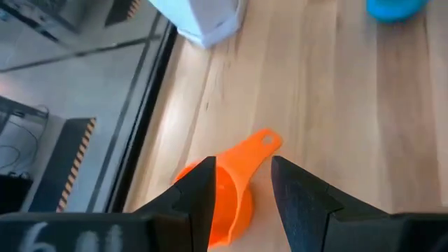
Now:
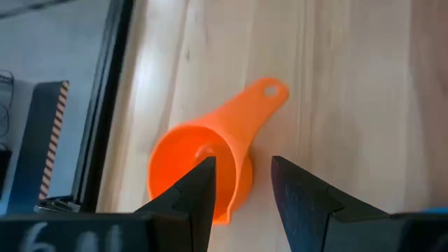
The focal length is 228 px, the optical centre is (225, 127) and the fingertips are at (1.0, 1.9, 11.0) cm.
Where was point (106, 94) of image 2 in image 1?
[138, 135]
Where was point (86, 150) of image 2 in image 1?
[114, 183]
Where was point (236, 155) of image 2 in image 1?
[238, 186]
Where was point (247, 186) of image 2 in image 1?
[247, 218]
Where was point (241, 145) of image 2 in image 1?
[243, 178]
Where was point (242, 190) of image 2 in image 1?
[243, 218]
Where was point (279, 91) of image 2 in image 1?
[275, 139]
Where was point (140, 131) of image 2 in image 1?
[161, 168]
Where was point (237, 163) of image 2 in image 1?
[238, 192]
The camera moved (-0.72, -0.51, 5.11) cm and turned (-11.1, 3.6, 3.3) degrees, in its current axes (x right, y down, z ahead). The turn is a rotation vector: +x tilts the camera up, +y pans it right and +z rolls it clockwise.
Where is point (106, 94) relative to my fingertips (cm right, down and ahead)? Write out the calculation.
In image 1: (138, 135)
Lens distortion: small
Without the rotation = (138, 135) rotated by (11.1, -3.6, -3.3) degrees = (119, 96)
Disparity in x = 119 - 106 = 13 px
Pixels from centre = 119 - 225 = -106 px
Depth = (focal length * move right - pixels from centre * move ahead) / disparity = (228 * (-0.72) - (-106) * 5.11) / 13 = (-164.16 - (-541.66)) / 13 = 377.5 / 13 = 29.0 cm
Right of the camera = (x - centre x) * depth / focal length = (106 - 225) * 29.0 / 228 = -15.1 cm
Down from the camera = (y - centre y) * depth / focal length = (94 - 127) * 29.0 / 228 = -4.2 cm
Offset = (right, down, depth) - fingertips = (-15.1, -4.2, 29.0) - (1.0, 1.9, 11.0) = (-16.1, -6.1, 18.0) cm
Between the fingers? no
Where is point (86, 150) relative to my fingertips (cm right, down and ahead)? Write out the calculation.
In image 1: (114, 183)
Lens distortion: small
Without the rotation = (114, 183) rotated by (11.1, -3.6, -3.3) degrees = (102, 145)
Disparity in x = 102 - 86 = 16 px
Pixels from centre = 102 - 225 = -123 px
Depth = (focal length * move right - pixels from centre * move ahead) / disparity = (228 * (-0.72) - (-123) * 5.11) / 16 = (-164.16 - (-628.53)) / 16 = 464.37 / 16 = 29.0 cm
Right of the camera: about -17.9 cm
Down from the camera: about 2.9 cm
Offset = (right, down, depth) - fingertips = (-17.9, 2.9, 29.0) - (1.0, 1.9, 11.0) = (-18.9, 1.0, 18.0) cm
Between the fingers? no
